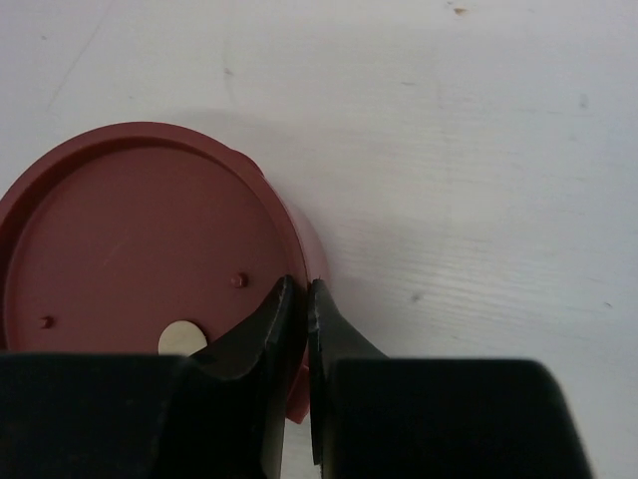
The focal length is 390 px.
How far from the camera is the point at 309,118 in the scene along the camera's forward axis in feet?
0.72

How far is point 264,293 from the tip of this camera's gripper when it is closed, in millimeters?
15

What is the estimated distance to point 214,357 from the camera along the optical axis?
0.247 feet

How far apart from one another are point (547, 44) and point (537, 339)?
0.15m

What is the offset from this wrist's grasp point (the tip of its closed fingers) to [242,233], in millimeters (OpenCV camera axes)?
(-24, -21, 4)

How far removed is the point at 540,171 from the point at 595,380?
107 millimetres

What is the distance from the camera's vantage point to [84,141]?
6.16 inches

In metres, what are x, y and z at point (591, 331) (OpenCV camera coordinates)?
(0.135, 0.043, 0.191)

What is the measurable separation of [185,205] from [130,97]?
4.88 inches

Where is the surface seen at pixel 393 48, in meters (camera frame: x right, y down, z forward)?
(0.041, -0.109, 0.216)

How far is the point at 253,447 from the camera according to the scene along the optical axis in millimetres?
65

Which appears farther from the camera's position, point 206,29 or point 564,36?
point 206,29

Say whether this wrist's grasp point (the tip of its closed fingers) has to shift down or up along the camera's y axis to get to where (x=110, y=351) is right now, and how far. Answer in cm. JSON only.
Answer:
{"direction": "down", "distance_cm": 2.8}

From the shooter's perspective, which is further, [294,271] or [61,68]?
[61,68]

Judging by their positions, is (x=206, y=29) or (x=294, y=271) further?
(x=206, y=29)

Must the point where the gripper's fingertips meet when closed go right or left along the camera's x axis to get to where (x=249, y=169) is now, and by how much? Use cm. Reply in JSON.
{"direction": "left", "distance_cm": 2.0}

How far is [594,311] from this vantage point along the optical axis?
191 mm

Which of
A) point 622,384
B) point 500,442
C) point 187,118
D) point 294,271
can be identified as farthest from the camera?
point 187,118

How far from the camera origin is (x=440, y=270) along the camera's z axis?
0.666 ft

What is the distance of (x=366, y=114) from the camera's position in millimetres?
215

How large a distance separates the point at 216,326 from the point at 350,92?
0.14 meters

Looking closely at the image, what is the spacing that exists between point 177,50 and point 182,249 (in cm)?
14.5

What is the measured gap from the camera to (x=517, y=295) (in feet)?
0.65

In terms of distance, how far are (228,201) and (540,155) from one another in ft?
0.53

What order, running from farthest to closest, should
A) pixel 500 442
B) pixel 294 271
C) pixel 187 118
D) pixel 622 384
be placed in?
pixel 187 118 → pixel 622 384 → pixel 294 271 → pixel 500 442

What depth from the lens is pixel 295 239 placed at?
141mm

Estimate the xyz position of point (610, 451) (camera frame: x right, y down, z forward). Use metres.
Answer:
(0.140, 0.099, 0.185)
